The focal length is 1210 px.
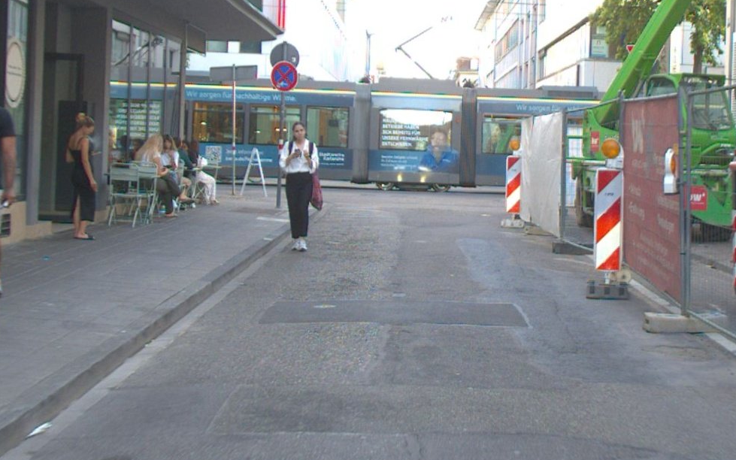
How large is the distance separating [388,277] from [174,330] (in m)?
3.79

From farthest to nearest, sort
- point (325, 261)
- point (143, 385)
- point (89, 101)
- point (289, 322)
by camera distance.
point (89, 101), point (325, 261), point (289, 322), point (143, 385)

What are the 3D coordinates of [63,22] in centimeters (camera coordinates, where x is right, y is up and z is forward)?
(-447, 292, 1813)

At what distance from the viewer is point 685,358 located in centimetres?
902

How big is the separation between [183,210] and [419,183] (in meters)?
18.3

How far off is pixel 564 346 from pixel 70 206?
35.2ft

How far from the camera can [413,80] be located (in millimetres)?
39166

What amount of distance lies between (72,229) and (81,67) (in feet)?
8.80

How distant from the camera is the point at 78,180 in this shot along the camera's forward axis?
59.3 feet

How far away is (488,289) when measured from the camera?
12640 mm

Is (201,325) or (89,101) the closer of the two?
(201,325)

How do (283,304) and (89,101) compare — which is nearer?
(283,304)

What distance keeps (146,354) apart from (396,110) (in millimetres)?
30215

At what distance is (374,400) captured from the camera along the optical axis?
23.3 ft

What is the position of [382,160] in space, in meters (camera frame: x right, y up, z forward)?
(0.47, 2.12, 38.93)

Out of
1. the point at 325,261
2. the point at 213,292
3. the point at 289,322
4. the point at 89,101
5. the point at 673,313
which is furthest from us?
the point at 89,101

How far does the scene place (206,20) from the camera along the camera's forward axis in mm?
24622

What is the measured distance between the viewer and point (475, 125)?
38902 mm

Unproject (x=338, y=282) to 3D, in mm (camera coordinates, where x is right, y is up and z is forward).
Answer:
(-306, -528, 12999)

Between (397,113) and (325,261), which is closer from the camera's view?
(325,261)

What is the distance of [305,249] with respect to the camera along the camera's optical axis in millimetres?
16782

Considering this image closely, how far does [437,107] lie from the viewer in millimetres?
38837

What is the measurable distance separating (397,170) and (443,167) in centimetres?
149
